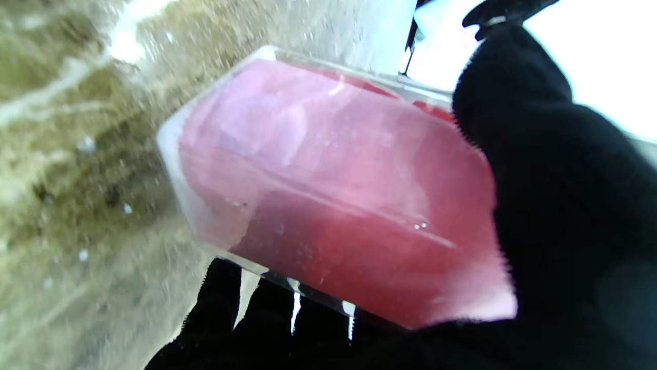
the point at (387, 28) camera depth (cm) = 49
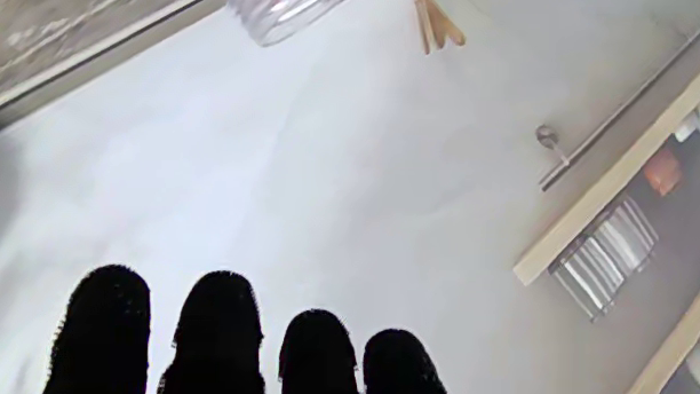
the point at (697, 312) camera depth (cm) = 80
